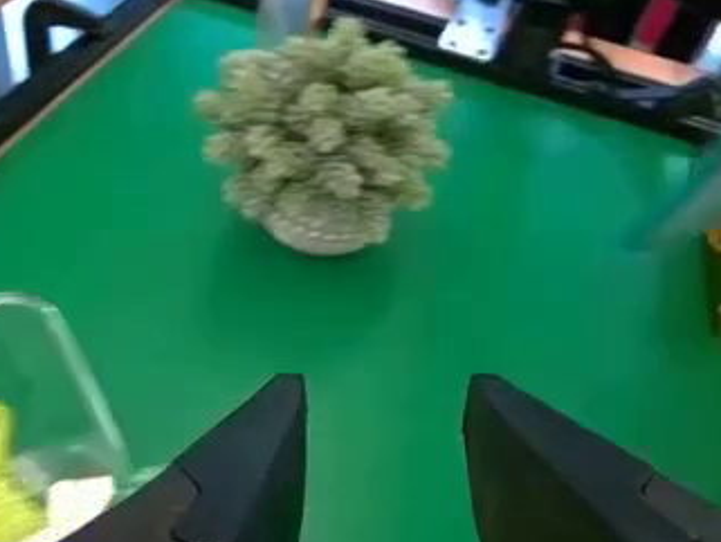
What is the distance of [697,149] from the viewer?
2.343 feet

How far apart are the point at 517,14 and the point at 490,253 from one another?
0.298 m

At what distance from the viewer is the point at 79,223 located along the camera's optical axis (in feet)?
1.587

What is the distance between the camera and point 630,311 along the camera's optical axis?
0.534m

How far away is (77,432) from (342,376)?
155 millimetres

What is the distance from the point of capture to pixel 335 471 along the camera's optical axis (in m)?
0.392

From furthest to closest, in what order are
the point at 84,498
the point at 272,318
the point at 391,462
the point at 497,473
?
the point at 272,318
the point at 391,462
the point at 84,498
the point at 497,473

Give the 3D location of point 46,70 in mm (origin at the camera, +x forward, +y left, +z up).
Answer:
(577, 259, 164)

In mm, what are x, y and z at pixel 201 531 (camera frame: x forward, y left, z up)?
(60, 14, -22)

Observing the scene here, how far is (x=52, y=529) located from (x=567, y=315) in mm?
384

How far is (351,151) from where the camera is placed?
1.369 ft

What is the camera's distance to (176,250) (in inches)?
19.00

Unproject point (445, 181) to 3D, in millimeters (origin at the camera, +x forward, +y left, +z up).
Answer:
(601, -68, 73)

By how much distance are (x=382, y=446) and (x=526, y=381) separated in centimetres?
11.2

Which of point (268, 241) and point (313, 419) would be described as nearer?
point (313, 419)

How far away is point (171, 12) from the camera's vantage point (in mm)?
710

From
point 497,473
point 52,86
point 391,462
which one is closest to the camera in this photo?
point 497,473

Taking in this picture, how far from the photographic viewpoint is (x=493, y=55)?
73.7cm

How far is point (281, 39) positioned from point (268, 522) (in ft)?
1.863

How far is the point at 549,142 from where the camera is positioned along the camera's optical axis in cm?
67.4

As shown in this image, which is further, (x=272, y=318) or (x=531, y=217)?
(x=531, y=217)

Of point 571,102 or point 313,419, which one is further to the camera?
point 571,102

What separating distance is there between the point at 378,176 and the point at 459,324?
4.89 inches
